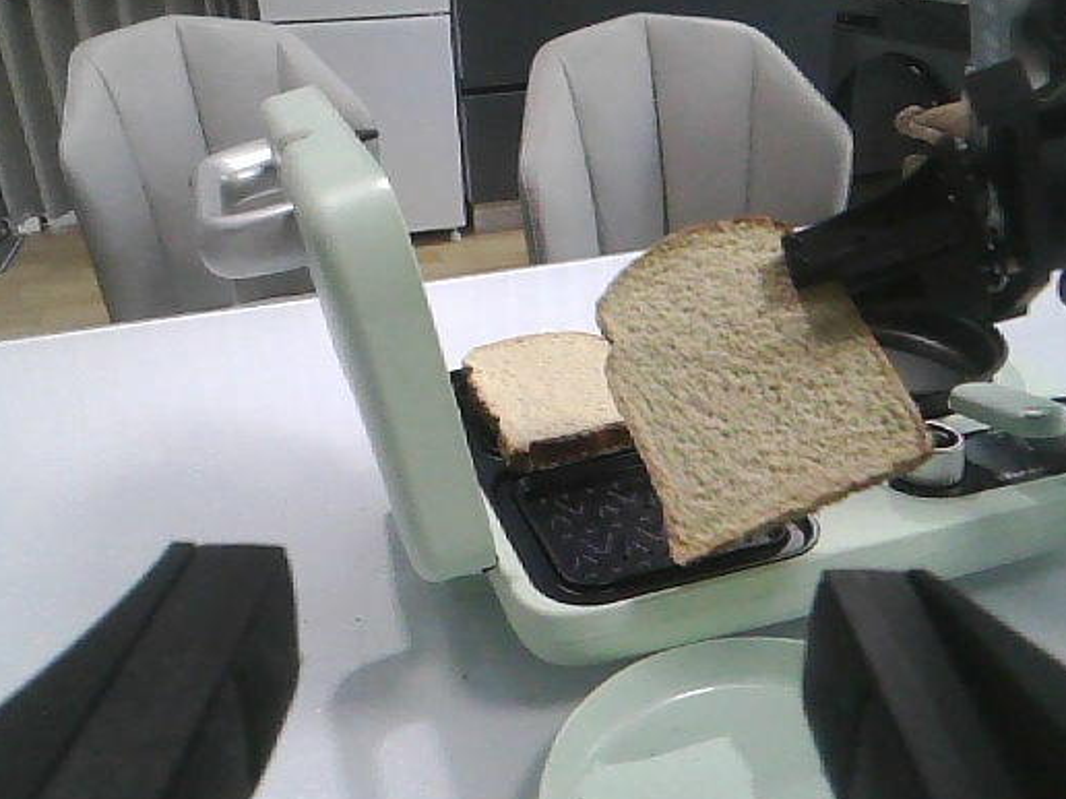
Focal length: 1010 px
Any idea how wide the slice at pixel x=761, y=397 is in centimetres? Leave out the unit.
10.1
